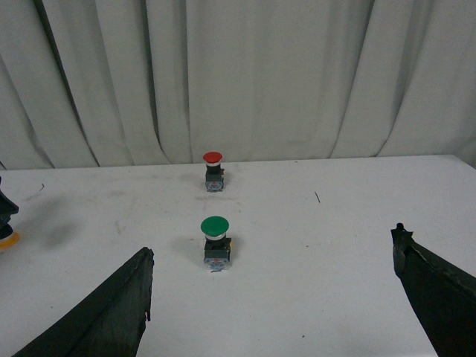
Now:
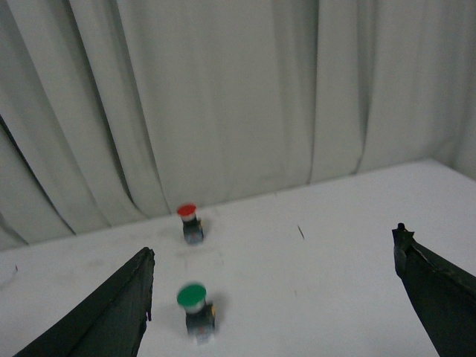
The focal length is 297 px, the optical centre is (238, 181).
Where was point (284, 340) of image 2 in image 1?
[292, 282]
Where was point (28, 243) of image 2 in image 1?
[54, 166]
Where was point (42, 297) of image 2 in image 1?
[66, 213]
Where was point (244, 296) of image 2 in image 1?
[257, 241]
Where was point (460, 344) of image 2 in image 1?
on the gripper
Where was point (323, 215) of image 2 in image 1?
[340, 186]
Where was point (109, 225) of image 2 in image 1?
[133, 163]
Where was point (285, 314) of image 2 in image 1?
[294, 261]
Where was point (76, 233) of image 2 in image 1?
[100, 166]
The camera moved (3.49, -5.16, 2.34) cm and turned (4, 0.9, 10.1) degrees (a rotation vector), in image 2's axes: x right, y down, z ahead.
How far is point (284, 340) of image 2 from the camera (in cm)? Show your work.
Match in image 1: (292, 282)
Lens distortion: small
With the camera's turn undone = (292, 282) rotated by (-4, -0.9, -10.1) degrees = (308, 294)
Parallax in y = 294 - 340 = -46 px
Pixels from centre = 294 - 181 = 113 px
Depth = (focal length · move down - pixels from centre · move ahead) / parallax = (297 · (-5.16) - 113 · 2.34) / (-46) = (-1532.52 - 264.42) / (-46) = -1796.94 / (-46) = 39.1 cm
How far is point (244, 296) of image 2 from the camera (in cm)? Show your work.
Match in image 1: (257, 241)
Lens distortion: small
With the camera's turn undone = (257, 241) rotated by (-4, -0.9, -10.1) degrees = (265, 259)
Parallax in y = 259 - 296 = -37 px
Pixels from centre = 259 - 181 = 78 px
Depth = (focal length · move down - pixels from centre · move ahead) / parallax = (297 · (-5.16) - 78 · 2.34) / (-37) = (-1532.52 - 182.52) / (-37) = -1715.04 / (-37) = 46.4 cm
